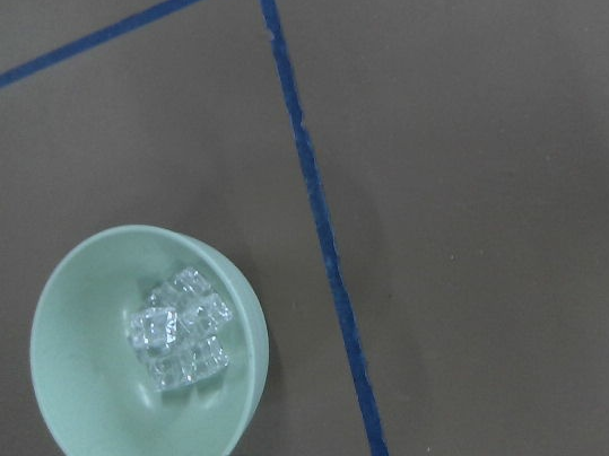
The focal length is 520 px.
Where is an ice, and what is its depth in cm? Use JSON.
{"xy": [151, 325], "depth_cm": 31.5}
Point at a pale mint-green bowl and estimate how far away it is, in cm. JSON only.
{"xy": [102, 408], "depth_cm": 30.4}
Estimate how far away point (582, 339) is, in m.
0.262
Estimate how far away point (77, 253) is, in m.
0.283
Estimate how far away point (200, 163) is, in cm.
32.8
